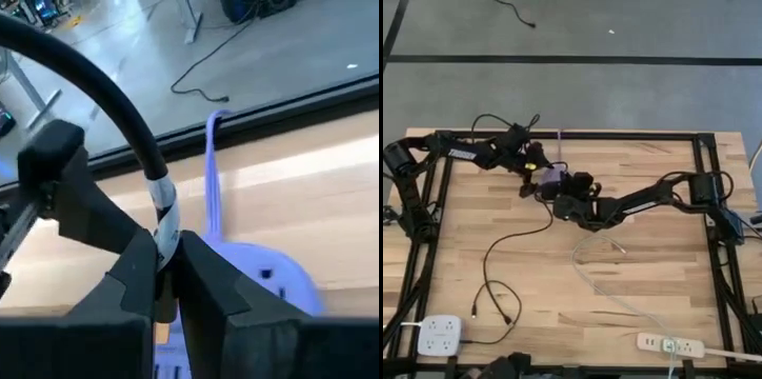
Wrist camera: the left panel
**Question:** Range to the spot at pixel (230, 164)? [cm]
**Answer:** roughly 29.0 centimeters

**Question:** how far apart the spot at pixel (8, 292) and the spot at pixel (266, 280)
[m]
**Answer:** roughly 0.224 meters

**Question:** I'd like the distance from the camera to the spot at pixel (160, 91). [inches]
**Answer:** roughly 94.9 inches

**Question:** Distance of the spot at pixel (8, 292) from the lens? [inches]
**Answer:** roughly 10.8 inches

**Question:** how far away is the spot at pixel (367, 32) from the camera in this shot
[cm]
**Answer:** roughly 196.4 centimeters

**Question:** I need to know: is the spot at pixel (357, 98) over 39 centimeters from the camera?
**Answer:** nope

